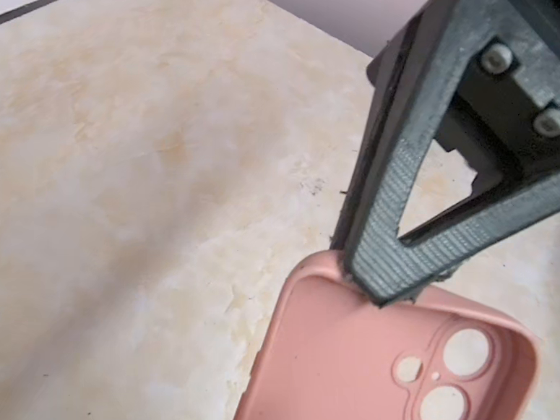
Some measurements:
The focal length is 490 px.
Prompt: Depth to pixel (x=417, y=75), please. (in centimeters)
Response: 13 centimeters

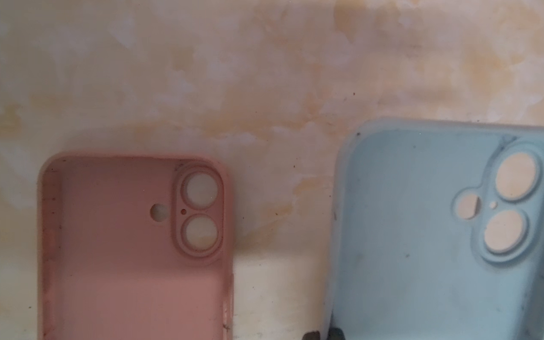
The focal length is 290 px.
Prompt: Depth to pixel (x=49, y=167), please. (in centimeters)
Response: 14 centimeters

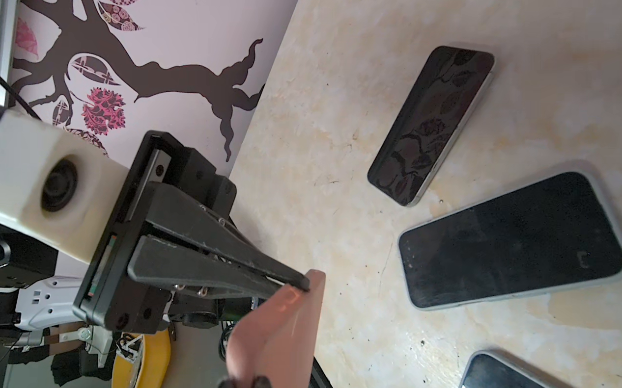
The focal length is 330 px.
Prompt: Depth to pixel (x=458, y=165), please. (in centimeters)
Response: 34 centimeters

